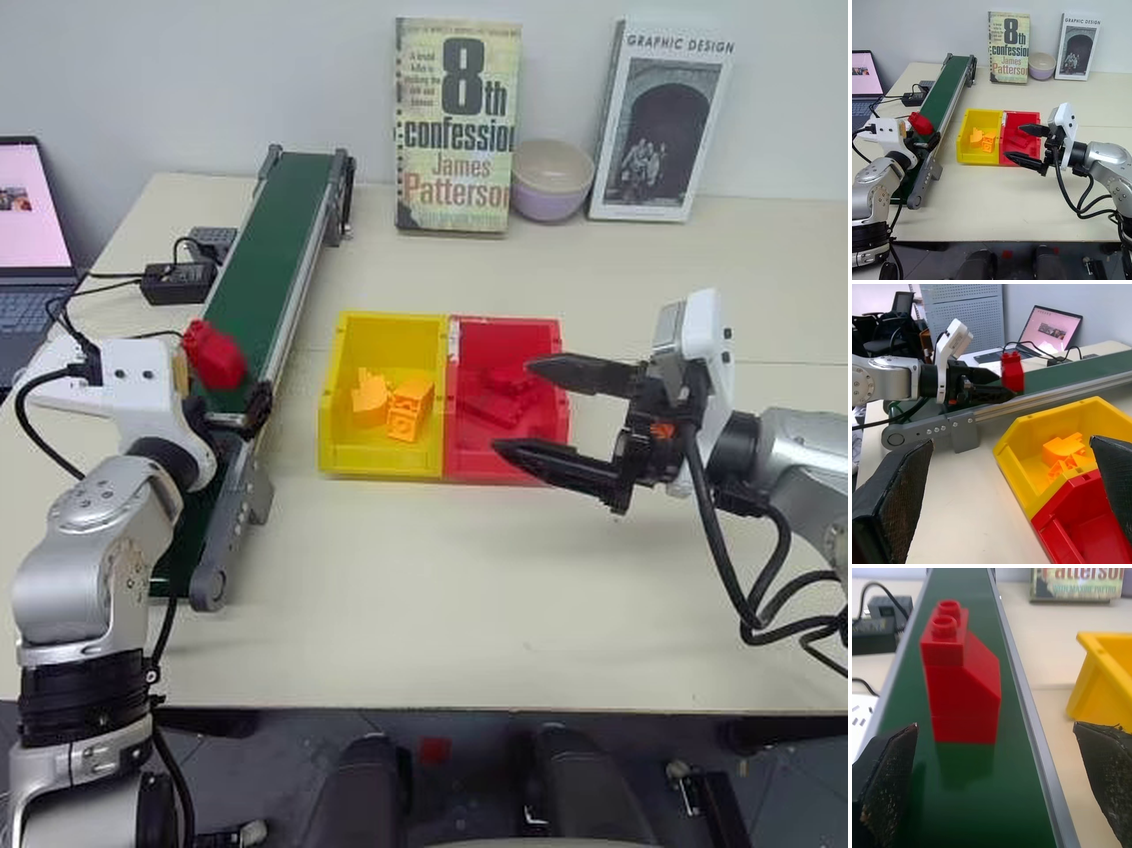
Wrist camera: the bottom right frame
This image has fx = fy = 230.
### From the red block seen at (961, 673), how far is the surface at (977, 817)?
0.058 m

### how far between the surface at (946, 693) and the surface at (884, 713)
0.052 m

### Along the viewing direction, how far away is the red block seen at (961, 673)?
0.091 m

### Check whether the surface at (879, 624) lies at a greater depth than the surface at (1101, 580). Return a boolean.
False

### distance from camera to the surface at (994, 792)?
0.099 m

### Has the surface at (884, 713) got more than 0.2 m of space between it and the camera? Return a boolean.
False

